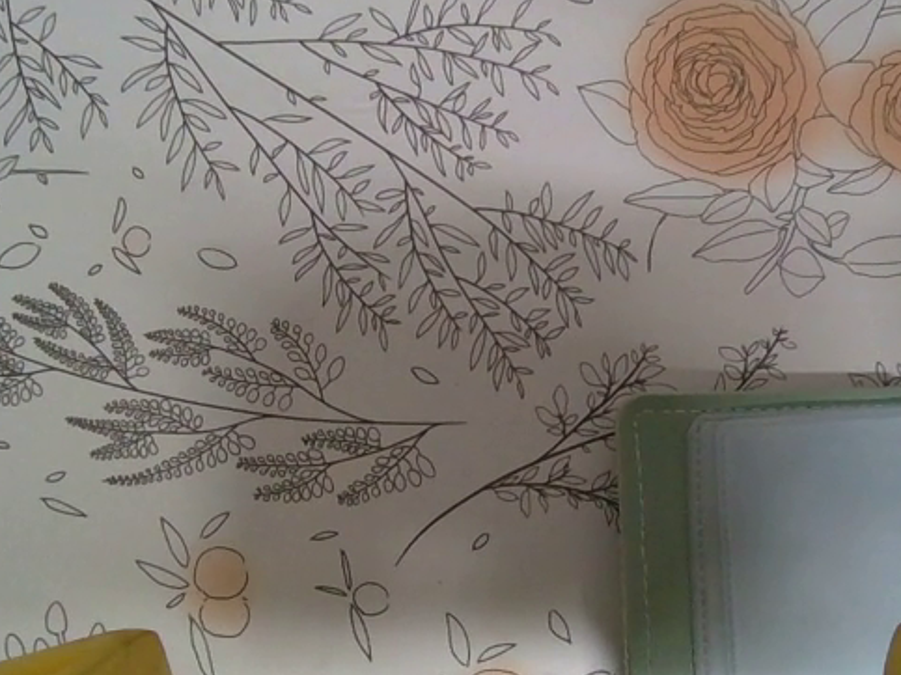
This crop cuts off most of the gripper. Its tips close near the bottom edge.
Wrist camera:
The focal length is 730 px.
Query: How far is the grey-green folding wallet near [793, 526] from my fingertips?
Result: 0.070m
